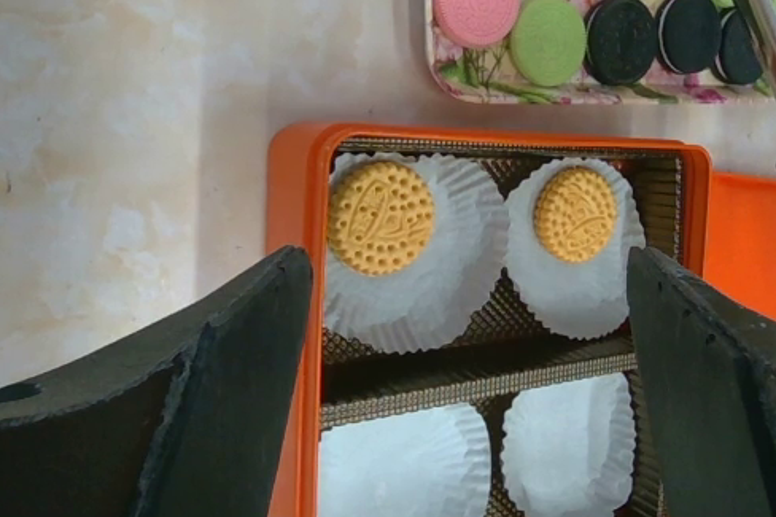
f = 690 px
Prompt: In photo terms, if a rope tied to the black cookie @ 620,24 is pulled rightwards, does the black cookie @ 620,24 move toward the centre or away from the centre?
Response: Away from the centre.

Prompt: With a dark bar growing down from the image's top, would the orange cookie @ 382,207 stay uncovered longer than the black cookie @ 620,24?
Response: Yes.

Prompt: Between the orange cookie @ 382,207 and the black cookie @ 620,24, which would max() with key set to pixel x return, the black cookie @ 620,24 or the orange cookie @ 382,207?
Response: The black cookie.

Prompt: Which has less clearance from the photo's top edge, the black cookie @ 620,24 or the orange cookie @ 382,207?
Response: The black cookie.

